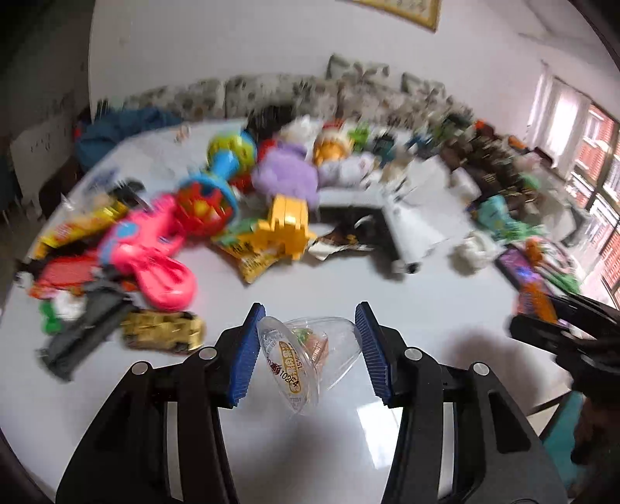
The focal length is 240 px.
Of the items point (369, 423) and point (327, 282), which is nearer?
point (369, 423)

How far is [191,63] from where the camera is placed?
1.090 metres

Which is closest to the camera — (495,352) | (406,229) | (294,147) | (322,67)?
(495,352)

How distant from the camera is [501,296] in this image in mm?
207

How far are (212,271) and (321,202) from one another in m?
0.131

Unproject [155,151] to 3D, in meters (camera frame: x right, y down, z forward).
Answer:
(-0.342, -0.220, 0.406)

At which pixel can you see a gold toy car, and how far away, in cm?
[163,330], 13.7 cm

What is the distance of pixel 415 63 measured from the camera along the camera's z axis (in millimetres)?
1460

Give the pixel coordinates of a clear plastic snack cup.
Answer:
(306, 357)

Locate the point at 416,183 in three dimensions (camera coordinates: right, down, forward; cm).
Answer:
(13.1, -8.6, 27.1)

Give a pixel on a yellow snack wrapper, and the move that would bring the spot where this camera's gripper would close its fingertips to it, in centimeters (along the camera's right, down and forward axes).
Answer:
(256, 260), offset (-4.6, -2.8, 6.6)

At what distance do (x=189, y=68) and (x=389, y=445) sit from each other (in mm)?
1919

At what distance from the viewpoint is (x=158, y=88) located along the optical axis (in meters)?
1.057

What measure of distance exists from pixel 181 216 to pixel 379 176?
0.239 metres

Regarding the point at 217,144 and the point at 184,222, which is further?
the point at 217,144

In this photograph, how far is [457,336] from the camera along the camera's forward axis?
17.0 centimetres

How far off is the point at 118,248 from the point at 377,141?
46.4cm

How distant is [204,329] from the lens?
153mm

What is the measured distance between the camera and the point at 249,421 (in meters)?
0.115

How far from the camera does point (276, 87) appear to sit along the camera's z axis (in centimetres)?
129.4

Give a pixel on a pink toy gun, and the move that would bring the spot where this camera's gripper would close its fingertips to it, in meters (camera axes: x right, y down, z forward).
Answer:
(155, 256), offset (-0.130, -0.031, 0.038)
